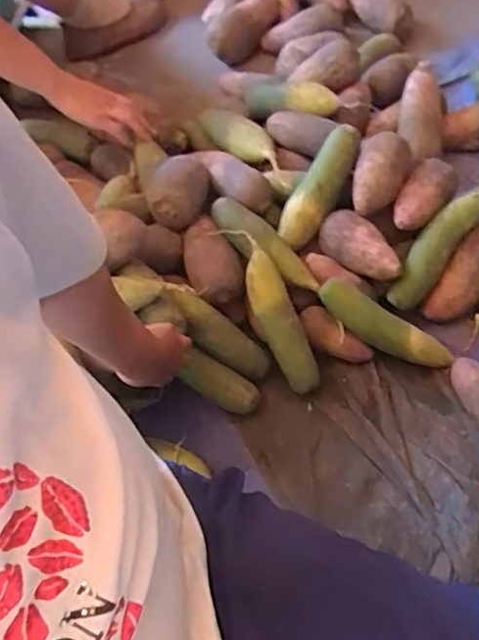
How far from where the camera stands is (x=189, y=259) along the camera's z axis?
0.840m

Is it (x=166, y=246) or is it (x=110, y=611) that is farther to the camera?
(x=166, y=246)

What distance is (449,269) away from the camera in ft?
2.678

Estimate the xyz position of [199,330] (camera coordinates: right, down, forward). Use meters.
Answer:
(-0.050, 0.021, 0.828)

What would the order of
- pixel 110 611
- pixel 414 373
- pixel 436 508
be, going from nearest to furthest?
pixel 110 611, pixel 436 508, pixel 414 373

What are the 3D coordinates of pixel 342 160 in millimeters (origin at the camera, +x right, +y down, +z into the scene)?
(155, -223, 864)

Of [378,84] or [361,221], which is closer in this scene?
[361,221]

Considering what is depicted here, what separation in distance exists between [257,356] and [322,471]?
193mm

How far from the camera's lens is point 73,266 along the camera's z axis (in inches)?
14.78

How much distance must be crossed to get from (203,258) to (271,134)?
266 mm

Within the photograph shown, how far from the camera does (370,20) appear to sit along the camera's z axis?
1.162 meters

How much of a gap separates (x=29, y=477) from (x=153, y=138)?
2.853ft

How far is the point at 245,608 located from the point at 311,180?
25.98 inches

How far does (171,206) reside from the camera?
2.837ft

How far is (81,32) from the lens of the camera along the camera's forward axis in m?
1.212

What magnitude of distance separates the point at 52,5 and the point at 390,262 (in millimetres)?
761

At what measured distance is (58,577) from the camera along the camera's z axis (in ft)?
0.761

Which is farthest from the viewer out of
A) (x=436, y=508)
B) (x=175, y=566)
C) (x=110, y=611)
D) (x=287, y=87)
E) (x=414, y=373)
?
(x=287, y=87)

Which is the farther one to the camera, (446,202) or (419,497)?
(446,202)

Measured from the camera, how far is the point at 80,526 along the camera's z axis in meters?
0.239

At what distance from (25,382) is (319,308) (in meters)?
0.622

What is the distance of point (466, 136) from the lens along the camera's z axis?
992 millimetres

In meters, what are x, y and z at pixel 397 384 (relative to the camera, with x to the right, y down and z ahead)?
(0.234, 0.096, 0.814)
